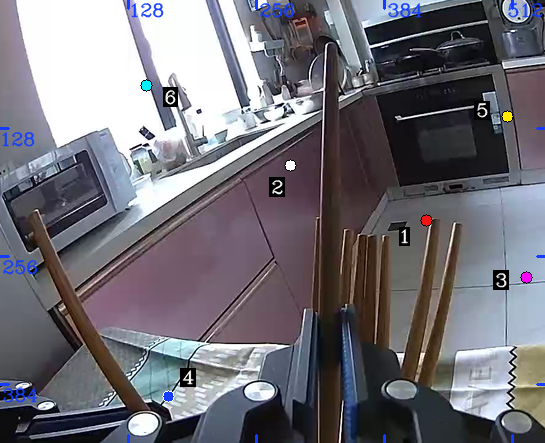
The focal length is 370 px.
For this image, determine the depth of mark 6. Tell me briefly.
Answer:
The camera sees mark 6 at a depth of 1.78 m.
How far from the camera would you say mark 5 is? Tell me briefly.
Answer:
The z-distance from the camera to mark 5 is 1.85 m.
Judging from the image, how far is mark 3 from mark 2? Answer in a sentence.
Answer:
Measured point to point, mark 3 and mark 2 are 1.11 m apart.
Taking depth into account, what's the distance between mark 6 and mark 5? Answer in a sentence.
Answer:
Mark 5 lies at a distance from mark 6 of about 2.06 m.
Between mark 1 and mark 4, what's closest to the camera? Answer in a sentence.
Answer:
Checking mark 1 against mark 4, the one with less depth is mark 4.
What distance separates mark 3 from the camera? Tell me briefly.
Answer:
Along the camera's viewing axis, mark 3 is 1.29 m out.
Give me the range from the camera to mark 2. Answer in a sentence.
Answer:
The distance from the camera to mark 2 comes out to 1.51 m.
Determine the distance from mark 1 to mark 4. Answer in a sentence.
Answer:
The actual distance between mark 1 and mark 4 is close to 2.00 m.
